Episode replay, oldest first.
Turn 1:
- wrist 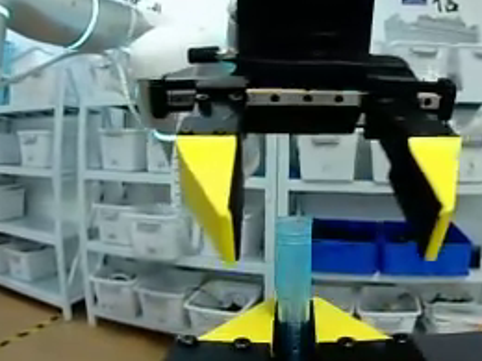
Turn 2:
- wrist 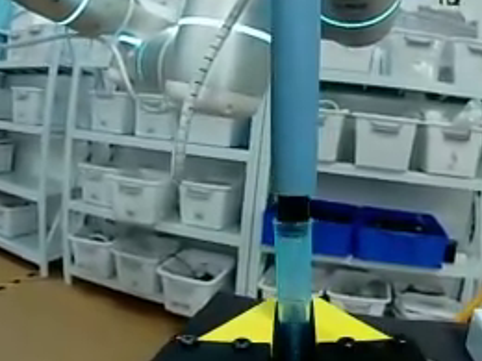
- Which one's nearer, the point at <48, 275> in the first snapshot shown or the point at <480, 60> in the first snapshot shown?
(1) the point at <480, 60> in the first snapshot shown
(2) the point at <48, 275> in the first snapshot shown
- (1)
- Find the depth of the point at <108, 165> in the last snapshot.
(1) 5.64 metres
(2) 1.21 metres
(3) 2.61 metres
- (3)
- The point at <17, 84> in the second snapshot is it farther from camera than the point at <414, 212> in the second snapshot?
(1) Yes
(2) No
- (1)
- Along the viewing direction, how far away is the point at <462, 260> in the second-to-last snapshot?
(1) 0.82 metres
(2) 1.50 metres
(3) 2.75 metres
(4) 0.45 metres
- (2)
